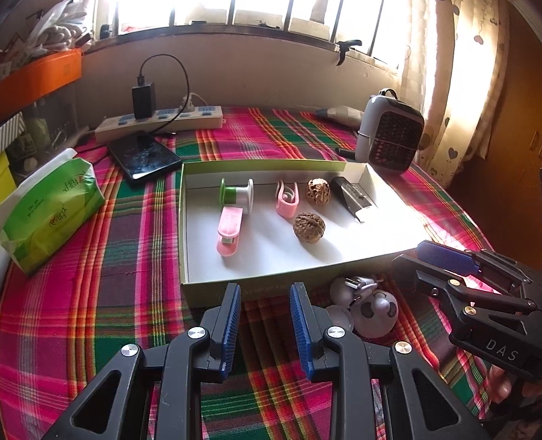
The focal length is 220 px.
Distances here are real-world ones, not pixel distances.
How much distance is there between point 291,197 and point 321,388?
0.18 metres

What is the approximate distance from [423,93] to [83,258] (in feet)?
2.46

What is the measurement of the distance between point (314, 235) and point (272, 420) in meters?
0.16

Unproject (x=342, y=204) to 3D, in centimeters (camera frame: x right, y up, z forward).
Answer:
(8.9, 2.0, 27.0)

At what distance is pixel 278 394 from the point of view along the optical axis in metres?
0.12

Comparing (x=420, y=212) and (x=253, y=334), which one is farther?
(x=420, y=212)

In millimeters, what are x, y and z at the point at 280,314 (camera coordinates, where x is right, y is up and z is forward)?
(8, -71, 159)

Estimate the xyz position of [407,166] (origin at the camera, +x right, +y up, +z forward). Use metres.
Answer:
(0.247, 0.100, 0.345)

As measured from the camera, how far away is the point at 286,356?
5.36 inches

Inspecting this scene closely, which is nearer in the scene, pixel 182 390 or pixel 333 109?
pixel 182 390

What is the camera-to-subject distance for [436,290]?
10.2 cm

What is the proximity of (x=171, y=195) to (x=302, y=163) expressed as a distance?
15.8cm

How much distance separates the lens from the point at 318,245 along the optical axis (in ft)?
0.70

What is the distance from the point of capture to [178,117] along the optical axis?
358 millimetres

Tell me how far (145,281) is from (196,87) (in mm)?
486

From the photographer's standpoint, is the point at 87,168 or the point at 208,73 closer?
the point at 87,168

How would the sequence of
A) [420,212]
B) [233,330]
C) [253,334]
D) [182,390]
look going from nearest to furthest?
[182,390]
[233,330]
[253,334]
[420,212]

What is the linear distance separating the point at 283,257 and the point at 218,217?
7.6 centimetres

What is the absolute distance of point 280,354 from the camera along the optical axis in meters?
0.14

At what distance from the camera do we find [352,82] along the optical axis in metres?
0.55

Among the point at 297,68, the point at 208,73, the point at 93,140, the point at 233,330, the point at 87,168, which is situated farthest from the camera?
the point at 297,68

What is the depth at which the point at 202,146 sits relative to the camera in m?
0.32

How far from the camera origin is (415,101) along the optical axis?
464 millimetres
